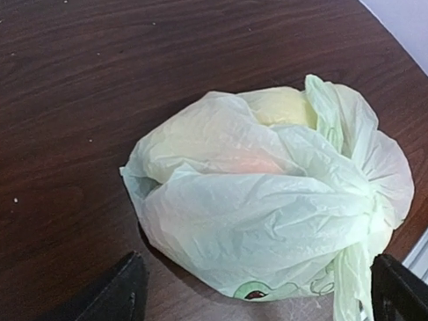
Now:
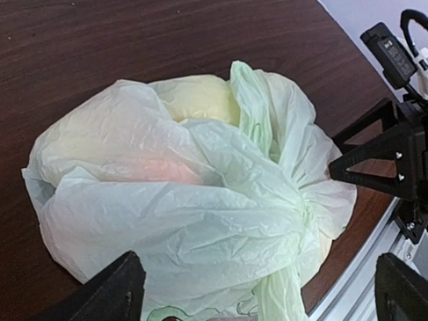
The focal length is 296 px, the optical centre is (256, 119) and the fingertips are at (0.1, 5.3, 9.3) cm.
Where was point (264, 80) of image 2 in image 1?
[334, 91]
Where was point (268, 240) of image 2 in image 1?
[345, 219]
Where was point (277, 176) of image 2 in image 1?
[351, 169]
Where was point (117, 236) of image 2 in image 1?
[222, 217]
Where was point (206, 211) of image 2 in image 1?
[298, 195]
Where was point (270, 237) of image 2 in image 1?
[347, 217]
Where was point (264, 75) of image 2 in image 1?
[333, 86]
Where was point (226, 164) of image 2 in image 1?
[308, 161]
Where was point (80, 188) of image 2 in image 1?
[190, 179]
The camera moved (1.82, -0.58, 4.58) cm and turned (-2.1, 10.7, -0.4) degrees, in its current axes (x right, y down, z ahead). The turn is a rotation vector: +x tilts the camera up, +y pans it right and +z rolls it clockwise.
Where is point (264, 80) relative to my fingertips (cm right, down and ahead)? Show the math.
Same point in image 1: (334, 91)
Lens distortion: too large to triangulate
Estimated depth ≈ 26.8 cm
Right of the camera = (x − centre x) × depth / focal length = (264 − 256) × 26.8 / 296 = 0.7 cm
Down from the camera = (y − centre y) × depth / focal length = (80 − 119) × 26.8 / 296 = -3.5 cm
Offset = (right, down, depth) − fingertips = (0.7, -3.5, 26.8) − (0.1, 5.3, 9.3) = (0.6, -8.8, 17.5) cm
Is that point where the fingertips would close? no
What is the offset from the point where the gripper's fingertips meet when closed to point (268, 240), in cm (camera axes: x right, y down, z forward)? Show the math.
Same point in image 1: (345, 219)
Lens distortion: noticeable, but triangulation still works here
Without the rotation = (345, 219) rotated by (2.1, -10.7, 0.4) degrees = (286, 204)
Shift in y = 204 − 240 = -36 px
Pixels from centre = 204 − 119 = 85 px
Depth = (focal length × move down − pixels from centre × move ahead) / shift = (296 × (-0.58) − 85 × 4.58) / (-36) = (-171.68 − 389.3) / (-36) = -560.98 / (-36) = 15.6 cm
Right of the camera ≈ 0.7 cm
Down from the camera ≈ 6.7 cm
Offset = (right, down, depth) − fingertips = (0.7, 6.7, 15.6) − (0.1, 5.3, 9.3) = (0.6, 1.4, 6.3) cm
Is that point where the fingertips would close? no
